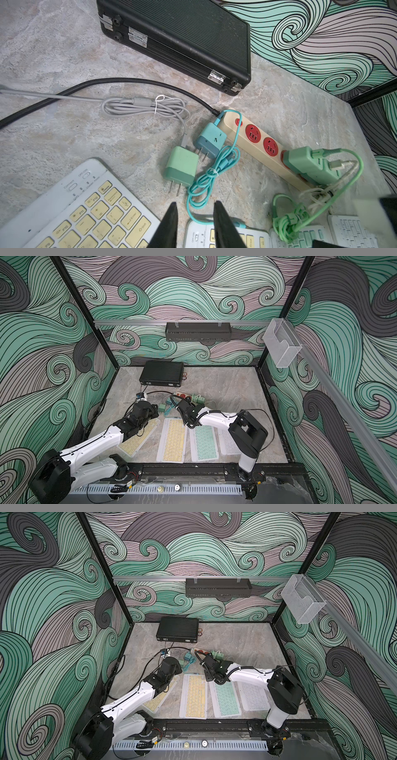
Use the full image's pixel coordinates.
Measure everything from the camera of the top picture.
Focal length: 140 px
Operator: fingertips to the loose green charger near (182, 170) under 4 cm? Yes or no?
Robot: no
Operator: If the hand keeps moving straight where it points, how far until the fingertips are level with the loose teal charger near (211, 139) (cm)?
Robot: 14 cm
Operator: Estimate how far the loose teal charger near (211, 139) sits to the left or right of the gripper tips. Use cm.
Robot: 3 cm right
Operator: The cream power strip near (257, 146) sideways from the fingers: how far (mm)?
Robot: 120 mm right
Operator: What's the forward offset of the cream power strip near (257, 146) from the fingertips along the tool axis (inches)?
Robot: 6 in
